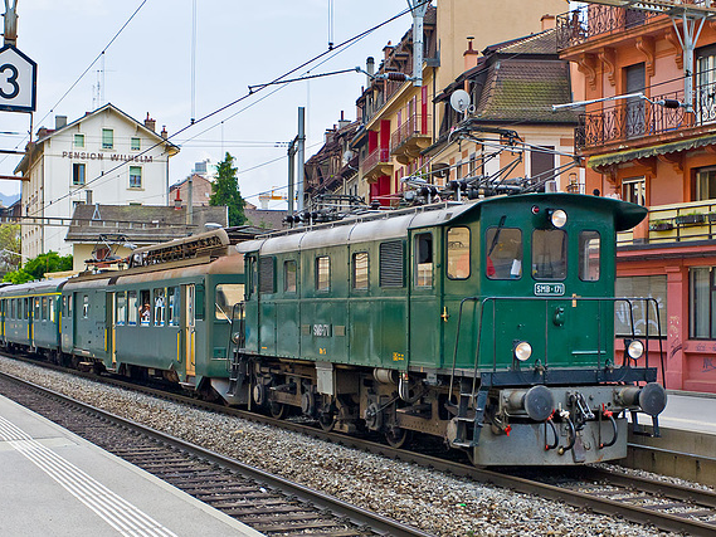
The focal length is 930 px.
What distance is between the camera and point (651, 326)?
23764mm

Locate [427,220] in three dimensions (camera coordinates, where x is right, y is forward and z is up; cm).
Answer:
(89, 1202, 61)

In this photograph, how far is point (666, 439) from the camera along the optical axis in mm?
13399

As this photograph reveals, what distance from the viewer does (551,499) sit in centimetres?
1033

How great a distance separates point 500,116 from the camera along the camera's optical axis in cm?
3159

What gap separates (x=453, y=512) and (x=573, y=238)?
13.9 feet

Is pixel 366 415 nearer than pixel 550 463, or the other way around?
pixel 550 463

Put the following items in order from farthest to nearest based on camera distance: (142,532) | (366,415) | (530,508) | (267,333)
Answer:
1. (267,333)
2. (366,415)
3. (530,508)
4. (142,532)

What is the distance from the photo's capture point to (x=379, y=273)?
13170 millimetres

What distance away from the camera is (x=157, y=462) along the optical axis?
12.8 m

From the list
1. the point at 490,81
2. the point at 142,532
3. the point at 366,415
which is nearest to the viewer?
the point at 142,532

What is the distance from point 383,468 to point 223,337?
754 cm

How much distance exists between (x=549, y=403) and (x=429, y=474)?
1.87 metres

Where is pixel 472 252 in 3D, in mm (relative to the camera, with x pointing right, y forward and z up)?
(1411, 11545, 202)

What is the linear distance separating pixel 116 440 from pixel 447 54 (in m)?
28.1

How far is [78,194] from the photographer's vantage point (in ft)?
254

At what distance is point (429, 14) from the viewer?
41268 millimetres

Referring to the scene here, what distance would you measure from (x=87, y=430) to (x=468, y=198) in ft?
25.7

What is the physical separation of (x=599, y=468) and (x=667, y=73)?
15.8 meters

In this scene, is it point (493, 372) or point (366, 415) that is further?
point (366, 415)

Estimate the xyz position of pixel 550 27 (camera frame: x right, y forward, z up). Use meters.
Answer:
(7.41, 36.08, 9.29)

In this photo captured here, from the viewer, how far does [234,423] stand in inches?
658
